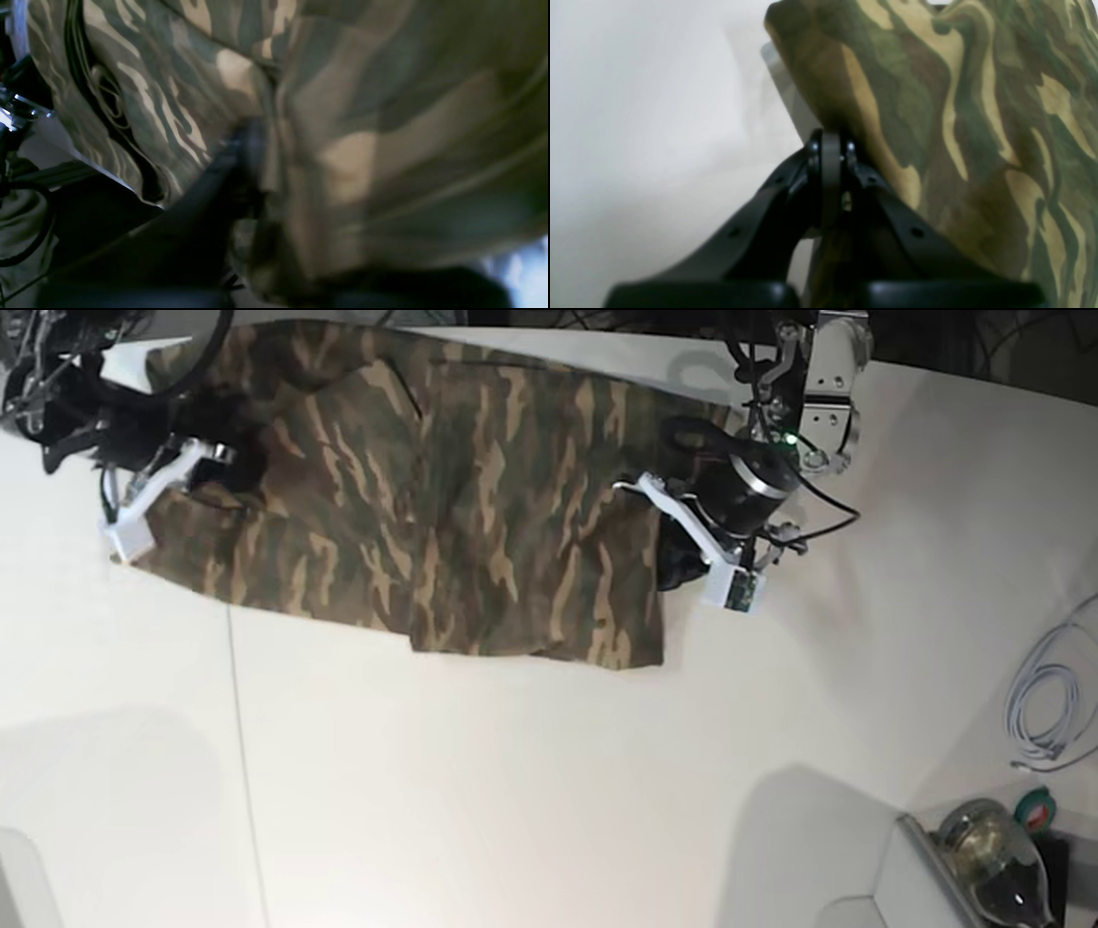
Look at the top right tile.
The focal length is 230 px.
Need depth of point <755, 56> from the camera. A rough figure will do. Tell me briefly. Point <755, 56> is at a depth of 0.13 m.
If I'm looking through this camera, how far away is point <693, 104>? A rough figure will do. Tell me briefly. The distance from the camera to point <693, 104> is 0.12 m.
Guess how far point <600, 240> is from the lens. A rough figure will do. Tell me briefly. The distance from the camera to point <600, 240> is 0.10 m.
Distance of point <614, 271> from the lens? A rough figure will do. Tell me briefly. Relative to the camera, point <614, 271> sits at a depth of 0.10 m.
camera to point <700, 118> distance pls
A rough figure will do. Tell me briefly. The z-distance from the camera to point <700, 118> is 0.12 m.
Report the depth value at point <827, 218>. A rough figure will do. Tell me briefly. The range from the camera to point <827, 218> is 0.10 m.
What depth would a depth sensor at the camera report for point <578, 285>? A rough figure will do. Tell me briefly. The depth of point <578, 285> is 0.10 m.
Distance from point <614, 271> to point <755, 56>? A rough figure will do. Tell me briefly. Measured point to point, point <755, 56> and point <614, 271> are 0.12 m apart.
